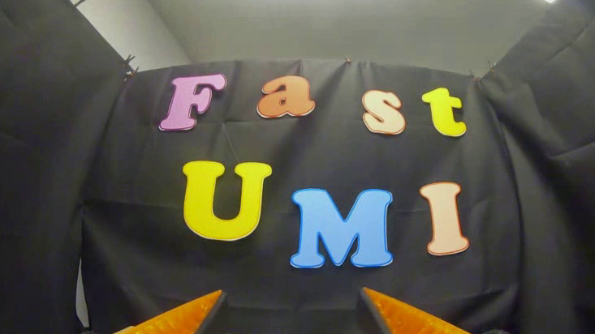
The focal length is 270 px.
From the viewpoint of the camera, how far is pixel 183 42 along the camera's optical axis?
2251 mm

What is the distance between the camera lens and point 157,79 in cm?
116.9

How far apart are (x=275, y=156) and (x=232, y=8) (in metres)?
1.885

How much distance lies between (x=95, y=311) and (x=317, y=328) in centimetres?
94.4

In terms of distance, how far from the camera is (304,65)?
1162mm

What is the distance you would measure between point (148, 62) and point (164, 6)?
0.720m

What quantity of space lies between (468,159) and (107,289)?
157.4 cm

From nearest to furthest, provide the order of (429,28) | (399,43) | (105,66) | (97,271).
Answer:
1. (97,271)
2. (105,66)
3. (429,28)
4. (399,43)

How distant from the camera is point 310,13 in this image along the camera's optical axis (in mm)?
1919

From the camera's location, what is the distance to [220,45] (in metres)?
2.316

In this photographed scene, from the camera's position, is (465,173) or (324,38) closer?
(465,173)

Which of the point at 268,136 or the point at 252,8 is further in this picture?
the point at 252,8

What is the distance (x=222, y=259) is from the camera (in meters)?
0.829

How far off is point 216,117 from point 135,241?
655 millimetres

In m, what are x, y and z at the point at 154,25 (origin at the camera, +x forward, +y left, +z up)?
(1.814, 1.259, 1.501)

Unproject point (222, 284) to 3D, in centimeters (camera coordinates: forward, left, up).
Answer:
(79.2, 25.6, -44.9)

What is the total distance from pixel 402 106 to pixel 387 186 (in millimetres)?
426

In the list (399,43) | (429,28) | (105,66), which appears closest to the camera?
(105,66)

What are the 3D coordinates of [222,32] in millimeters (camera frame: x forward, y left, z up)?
(2161, 701, 1480)

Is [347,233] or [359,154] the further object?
[359,154]

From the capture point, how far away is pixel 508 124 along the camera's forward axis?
87.9 cm

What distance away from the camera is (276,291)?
781mm

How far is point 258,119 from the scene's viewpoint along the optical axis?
1.043 m
